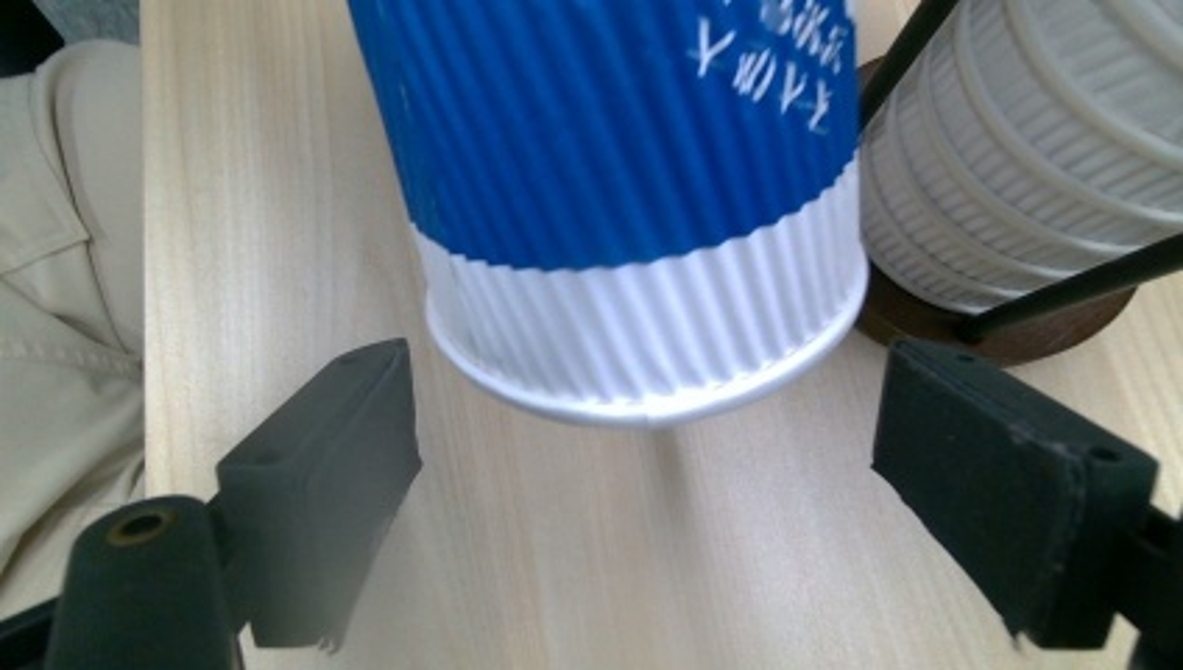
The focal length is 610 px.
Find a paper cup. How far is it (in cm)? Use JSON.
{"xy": [626, 132], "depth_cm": 6.1}
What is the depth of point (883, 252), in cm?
16.9
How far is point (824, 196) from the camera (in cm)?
7.3
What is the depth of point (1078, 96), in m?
0.103
